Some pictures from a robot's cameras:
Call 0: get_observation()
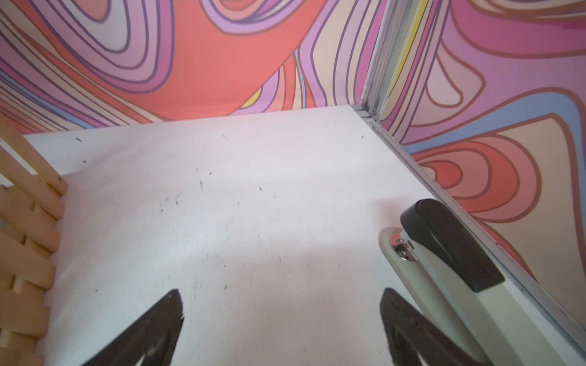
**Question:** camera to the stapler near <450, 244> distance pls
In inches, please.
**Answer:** 5.6 inches

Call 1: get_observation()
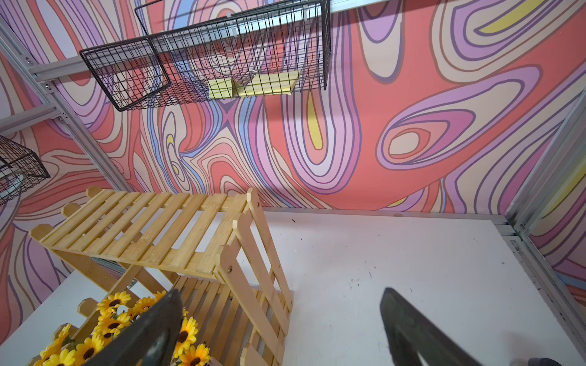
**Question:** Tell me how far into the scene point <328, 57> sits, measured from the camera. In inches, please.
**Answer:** 14.1 inches

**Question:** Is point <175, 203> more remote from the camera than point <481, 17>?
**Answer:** no

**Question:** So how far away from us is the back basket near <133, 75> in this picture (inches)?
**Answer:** 20.9 inches

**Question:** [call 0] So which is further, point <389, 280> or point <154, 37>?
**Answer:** point <154, 37>

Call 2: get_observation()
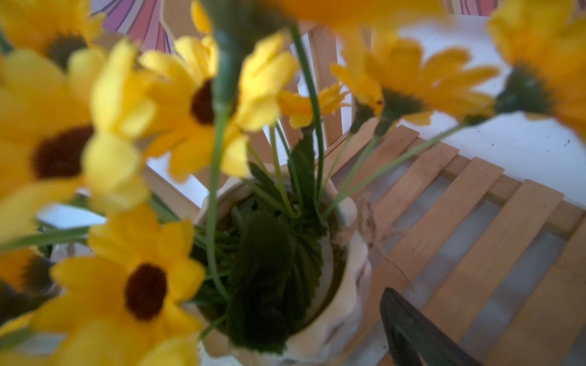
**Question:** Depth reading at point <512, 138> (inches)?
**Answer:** 7.2 inches

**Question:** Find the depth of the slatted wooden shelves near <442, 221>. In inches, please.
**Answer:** 6.1 inches

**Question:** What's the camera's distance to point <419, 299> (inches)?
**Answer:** 5.4 inches

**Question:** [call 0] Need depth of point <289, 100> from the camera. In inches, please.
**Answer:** 16.6 inches

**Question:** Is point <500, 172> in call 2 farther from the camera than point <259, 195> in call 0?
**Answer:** no

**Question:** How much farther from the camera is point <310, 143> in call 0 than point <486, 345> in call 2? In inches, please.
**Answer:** 8.2 inches

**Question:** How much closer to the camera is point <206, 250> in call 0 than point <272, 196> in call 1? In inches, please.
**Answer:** 18.2 inches

